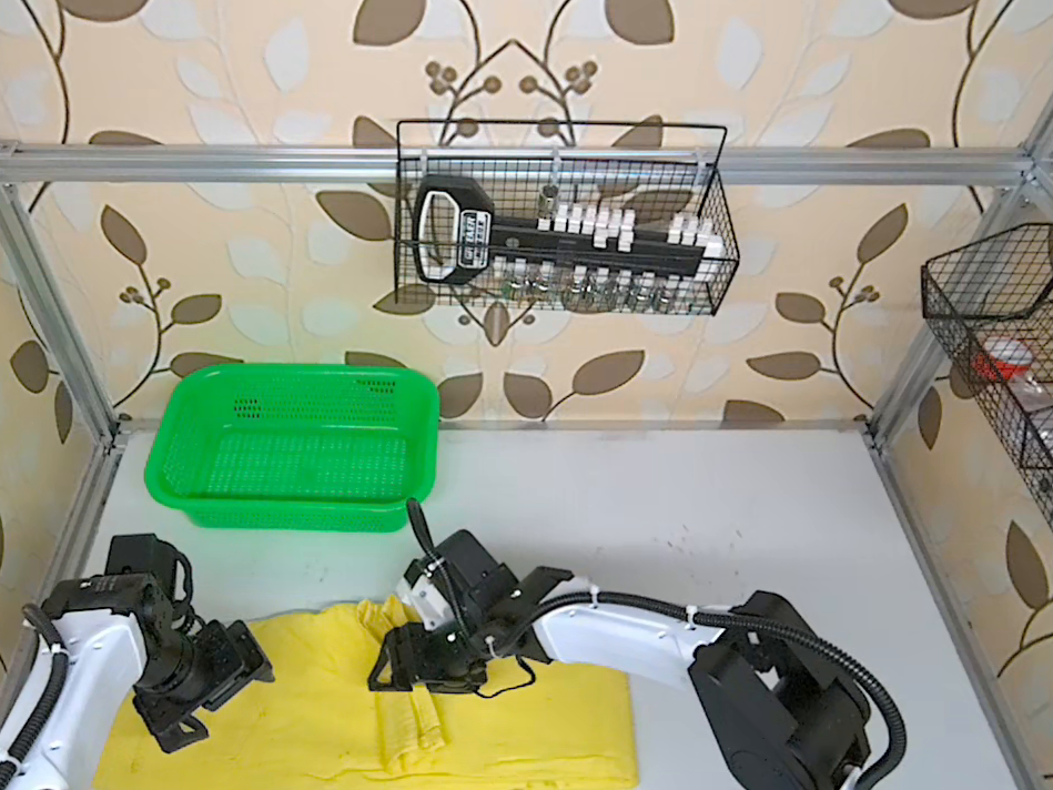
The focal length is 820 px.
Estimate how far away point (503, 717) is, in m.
0.93
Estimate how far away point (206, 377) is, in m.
1.16
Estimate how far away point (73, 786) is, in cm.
46.4
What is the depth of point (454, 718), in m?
0.92
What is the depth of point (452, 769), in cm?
88.6
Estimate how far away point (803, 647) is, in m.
0.57
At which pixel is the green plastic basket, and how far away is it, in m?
(242, 445), 1.205 m
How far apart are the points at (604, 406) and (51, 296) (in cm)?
78.6
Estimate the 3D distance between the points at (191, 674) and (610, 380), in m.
0.75
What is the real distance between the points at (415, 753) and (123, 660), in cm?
39.3
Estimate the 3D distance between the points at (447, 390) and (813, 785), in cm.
79.8
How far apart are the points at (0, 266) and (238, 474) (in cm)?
39.2
